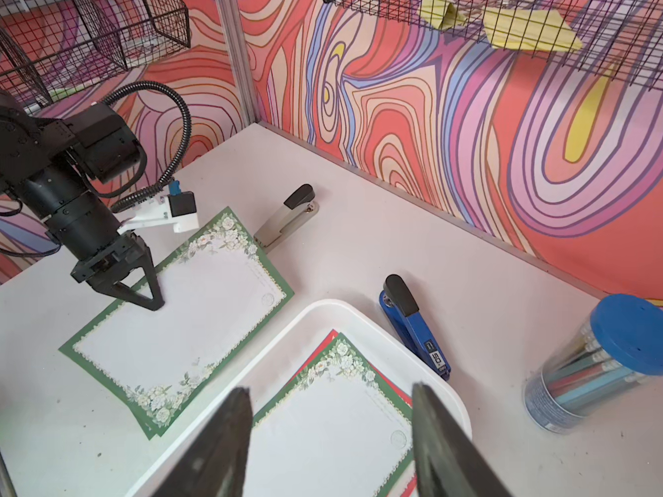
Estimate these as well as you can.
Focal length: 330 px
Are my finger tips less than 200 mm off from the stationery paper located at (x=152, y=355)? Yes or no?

no

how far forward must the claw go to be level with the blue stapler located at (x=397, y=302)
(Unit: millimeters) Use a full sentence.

Along the tool axis, the blue stapler located at (x=397, y=302) sits beyond the tool tip by 334 mm.

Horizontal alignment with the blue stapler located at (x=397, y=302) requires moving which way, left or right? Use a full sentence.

In this image, the blue stapler located at (x=397, y=302) sits on the gripper's right.

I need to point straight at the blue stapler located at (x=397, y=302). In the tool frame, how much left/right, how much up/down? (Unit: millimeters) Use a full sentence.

Aligning the claw with the blue stapler located at (x=397, y=302) in the gripper's frame takes 93 mm right and 249 mm down.

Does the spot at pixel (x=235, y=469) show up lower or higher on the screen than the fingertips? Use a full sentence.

The spot at pixel (x=235, y=469) is lower in the image.

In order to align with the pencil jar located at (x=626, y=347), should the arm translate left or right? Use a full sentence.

The side of the gripper that the pencil jar located at (x=626, y=347) is on is the right.

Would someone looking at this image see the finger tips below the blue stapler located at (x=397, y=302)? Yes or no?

Yes.

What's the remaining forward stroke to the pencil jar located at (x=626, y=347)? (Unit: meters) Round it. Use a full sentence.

Along the tool axis, the pencil jar located at (x=626, y=347) sits beyond the tool tip by 0.15 m.

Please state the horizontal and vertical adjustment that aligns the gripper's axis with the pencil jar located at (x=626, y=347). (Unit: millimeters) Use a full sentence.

To line the gripper up with the pencil jar located at (x=626, y=347) in its own frame, it should move 257 mm right and 142 mm down.

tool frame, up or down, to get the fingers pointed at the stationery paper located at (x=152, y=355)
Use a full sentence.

To aim directly at the stationery paper located at (x=152, y=355), the end effector must shift, in its own frame, down.

